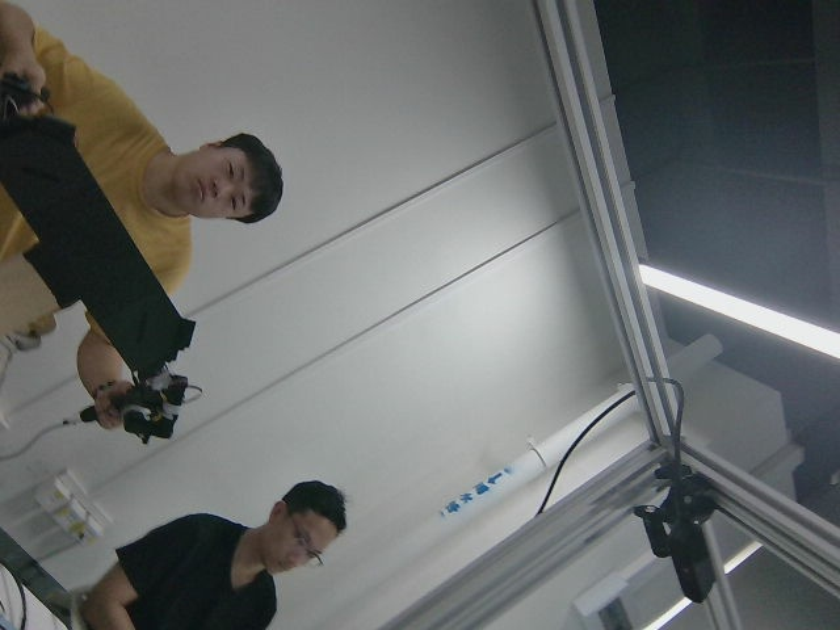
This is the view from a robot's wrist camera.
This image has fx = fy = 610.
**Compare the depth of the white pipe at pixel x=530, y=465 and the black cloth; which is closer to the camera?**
the black cloth

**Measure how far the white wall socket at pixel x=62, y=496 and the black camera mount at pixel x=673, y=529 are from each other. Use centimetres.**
243.9 centimetres

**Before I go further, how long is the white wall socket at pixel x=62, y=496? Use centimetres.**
30.3 centimetres

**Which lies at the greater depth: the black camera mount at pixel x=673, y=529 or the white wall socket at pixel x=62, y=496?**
the white wall socket

